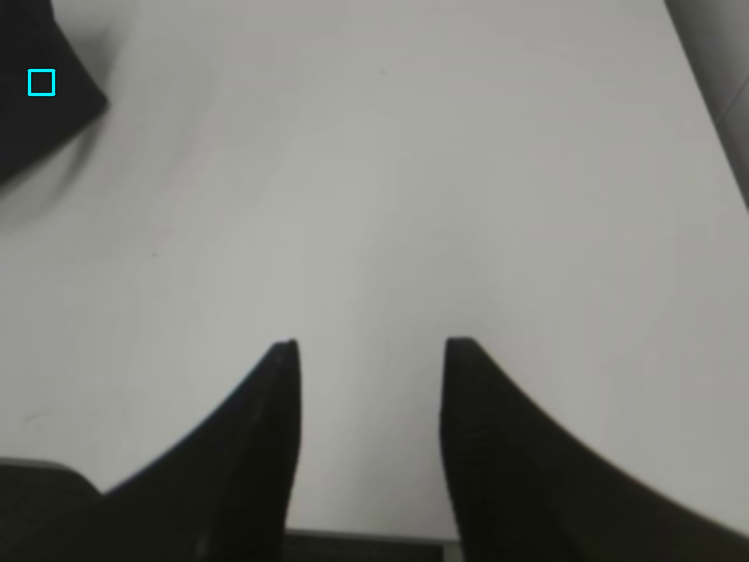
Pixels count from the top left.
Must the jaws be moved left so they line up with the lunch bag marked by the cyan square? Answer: Yes
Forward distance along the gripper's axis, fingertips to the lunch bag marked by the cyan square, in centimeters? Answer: Only counting the approach direction, the lunch bag marked by the cyan square is forward of the fingertip plane by 32.8 centimeters.
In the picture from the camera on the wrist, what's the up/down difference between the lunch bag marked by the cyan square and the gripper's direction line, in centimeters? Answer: In the gripper frame, the vertical correction needed to align with the lunch bag marked by the cyan square is 1.8 centimeters up.
